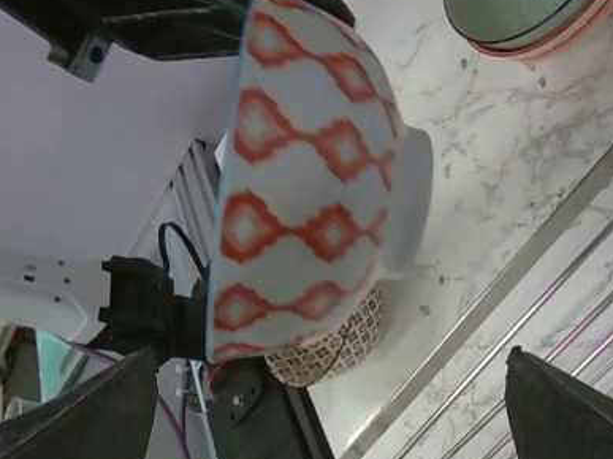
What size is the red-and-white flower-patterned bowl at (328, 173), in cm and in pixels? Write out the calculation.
True span ≈ 9.1 cm
Edge pixels: (308, 344), (342, 23)
Span in the image = √((342 - 308)² + (344 - 23)²) = 323 px
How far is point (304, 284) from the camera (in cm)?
15.6
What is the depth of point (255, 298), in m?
0.152
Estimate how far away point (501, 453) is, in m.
0.375
